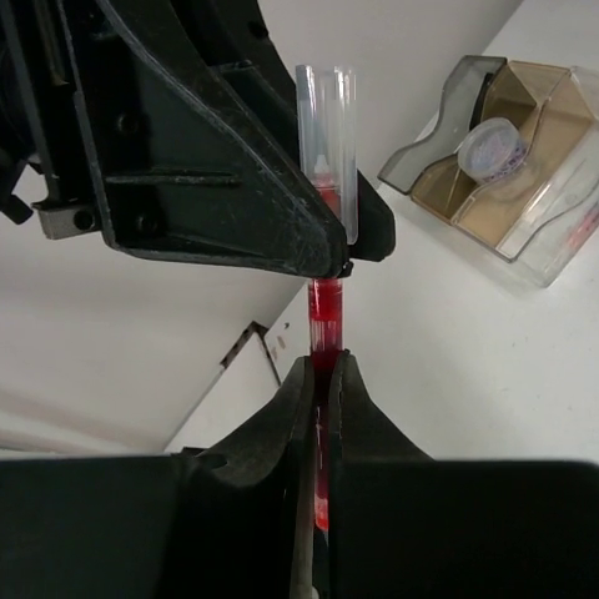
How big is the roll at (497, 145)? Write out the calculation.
Real span ≈ 5.9 cm
Edge pixels: (467, 175), (516, 127)
Span in the image = √((516 − 467)² + (175 − 127)²) = 69 px
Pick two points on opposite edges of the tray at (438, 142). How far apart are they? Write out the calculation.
Real span ≈ 17.3 cm
Edge pixels: (467, 234), (586, 69)
Span in the image = √((586 − 467)² + (234 − 69)²) = 203 px
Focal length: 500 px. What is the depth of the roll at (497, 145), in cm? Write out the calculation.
Distance from the camera = focal length × real span ÷ span in the image = 500 × 5.9 ÷ 69 = 42.8 cm
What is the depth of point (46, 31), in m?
0.136
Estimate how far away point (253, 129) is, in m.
0.125
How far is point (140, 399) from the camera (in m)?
0.764
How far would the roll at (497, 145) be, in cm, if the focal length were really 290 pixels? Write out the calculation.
Distance from the camera = focal length × real span ÷ span in the image = 290 × 5.9 ÷ 69 = 24.8 cm
